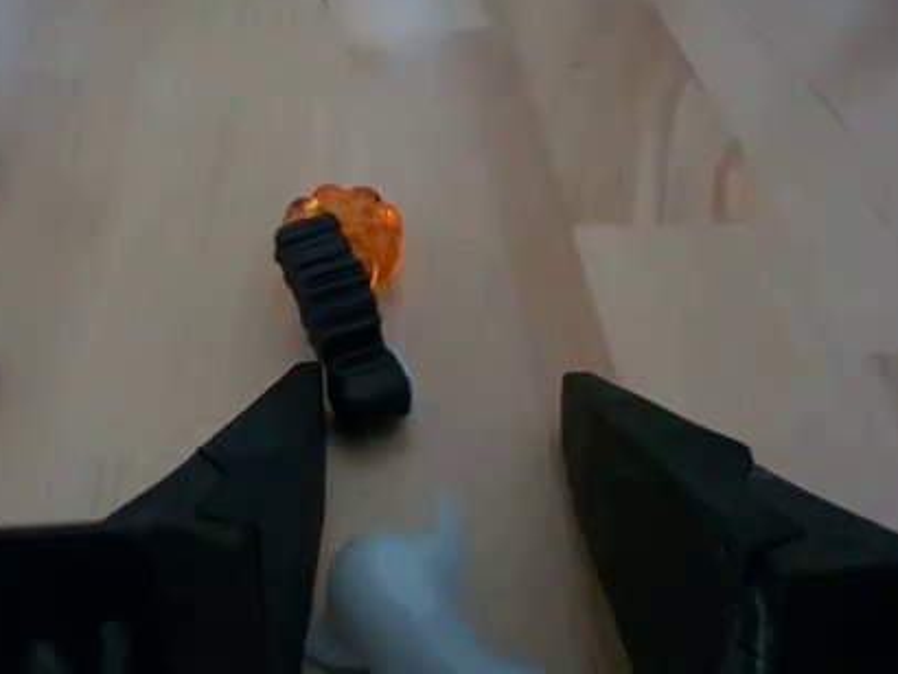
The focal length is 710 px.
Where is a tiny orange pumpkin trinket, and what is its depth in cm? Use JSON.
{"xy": [369, 217], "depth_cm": 11.9}
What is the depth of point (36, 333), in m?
0.111
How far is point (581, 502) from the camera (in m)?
0.099
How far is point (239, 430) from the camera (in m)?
0.082
